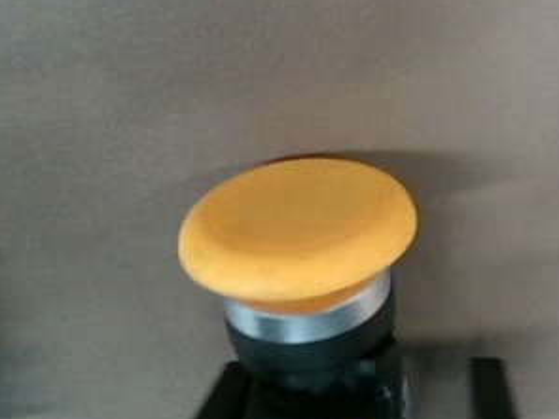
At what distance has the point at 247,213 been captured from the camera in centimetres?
12.5

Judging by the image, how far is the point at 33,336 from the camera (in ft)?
0.553

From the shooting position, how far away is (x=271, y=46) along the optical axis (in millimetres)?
130

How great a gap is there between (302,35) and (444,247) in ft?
0.166

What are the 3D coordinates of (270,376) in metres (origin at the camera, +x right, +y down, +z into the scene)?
(-0.001, 0.027, 0.129)

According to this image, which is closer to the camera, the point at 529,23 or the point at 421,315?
the point at 529,23

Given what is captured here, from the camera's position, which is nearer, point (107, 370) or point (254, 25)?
point (254, 25)

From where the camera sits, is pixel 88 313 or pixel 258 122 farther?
pixel 88 313

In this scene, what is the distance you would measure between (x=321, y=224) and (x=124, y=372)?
7.1 cm

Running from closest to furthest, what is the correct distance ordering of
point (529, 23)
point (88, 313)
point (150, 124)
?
point (529, 23) → point (150, 124) → point (88, 313)

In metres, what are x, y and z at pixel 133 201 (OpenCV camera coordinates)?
(-0.027, -0.002, 0.149)

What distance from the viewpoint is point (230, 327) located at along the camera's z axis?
12.8 cm

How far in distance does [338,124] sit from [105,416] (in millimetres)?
88

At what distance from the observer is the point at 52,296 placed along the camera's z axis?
0.534 ft

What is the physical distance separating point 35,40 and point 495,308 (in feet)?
0.333

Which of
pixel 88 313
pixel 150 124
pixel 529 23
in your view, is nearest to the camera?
pixel 529 23

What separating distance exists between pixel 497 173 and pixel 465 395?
0.054m

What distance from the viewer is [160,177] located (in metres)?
0.146

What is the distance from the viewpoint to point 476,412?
144mm

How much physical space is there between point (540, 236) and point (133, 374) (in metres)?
0.092

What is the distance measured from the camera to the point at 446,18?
4.81 inches

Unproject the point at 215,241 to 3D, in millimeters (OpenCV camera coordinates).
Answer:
(-10, 5, 121)

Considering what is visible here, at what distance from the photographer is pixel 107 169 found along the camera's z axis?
14.6 cm
